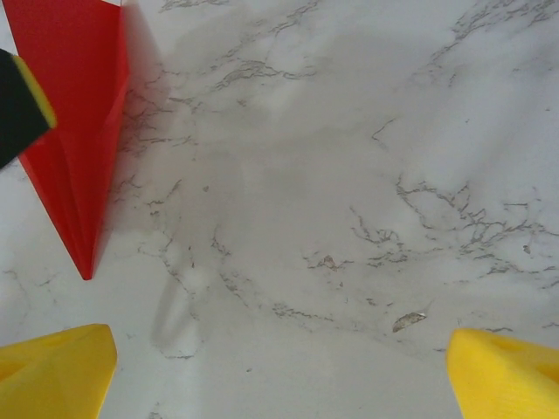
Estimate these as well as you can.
> Tell me which of the spot at pixel (114, 32) and the spot at pixel (162, 191) is more distant from the lens.
the spot at pixel (114, 32)
> Nearer to camera: the spot at pixel (426, 13), or the spot at pixel (31, 49)?
the spot at pixel (426, 13)
> Could you check which is nearer to the camera, the spot at pixel (68, 78) or the spot at pixel (387, 28)?
the spot at pixel (387, 28)
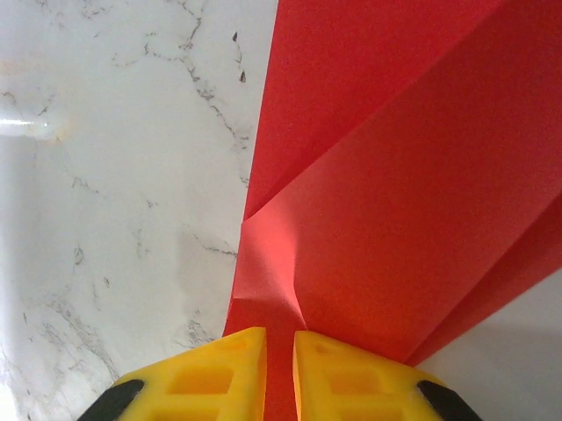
> Tell me which of the spot at pixel (284, 146) and the spot at pixel (511, 291) is more distant from the lens.
the spot at pixel (284, 146)
> Nearer to camera: the spot at pixel (479, 168), or the spot at pixel (211, 70)?
the spot at pixel (479, 168)
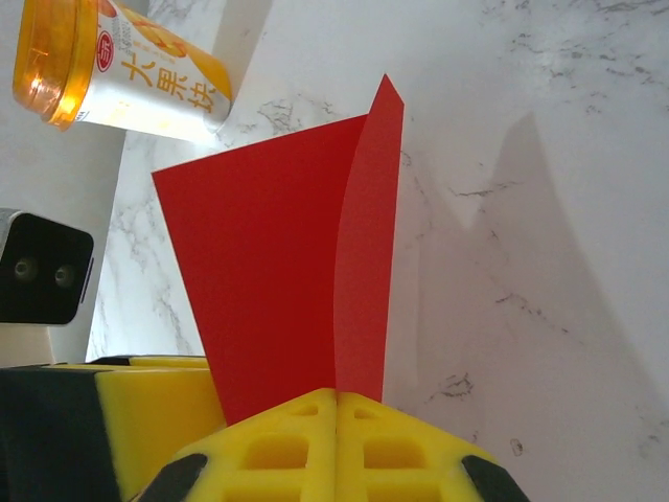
> Tell me which of the spot at pixel (439, 318) and the spot at pixel (332, 163) is more distant from the lens.
the spot at pixel (439, 318)
> Nearer to camera: the spot at pixel (527, 347), or the spot at pixel (402, 386)?
the spot at pixel (527, 347)
